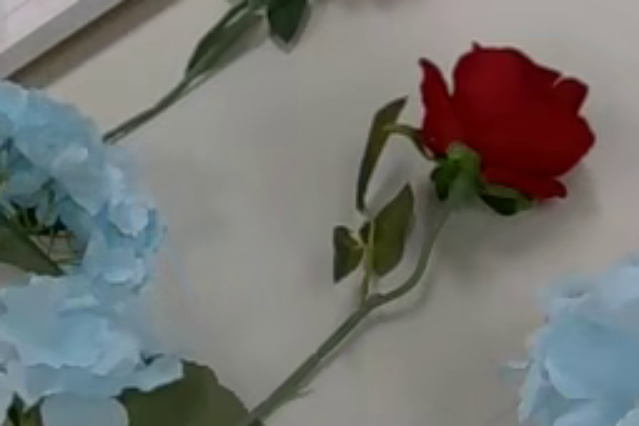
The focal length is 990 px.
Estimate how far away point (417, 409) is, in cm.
46.9
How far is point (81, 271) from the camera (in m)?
0.50
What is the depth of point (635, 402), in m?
0.30
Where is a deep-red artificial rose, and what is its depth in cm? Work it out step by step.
Position in the image: (519, 121)
Edge pixels: (424, 76), (581, 158)
Size in the image = sqrt((581 - 424)**2 + (158 - 76)**2) = 177 px
True size ~ 8.9 cm
Distance = focal length * true size / size in the image = 990 * 8.9 / 177 = 49.8 cm
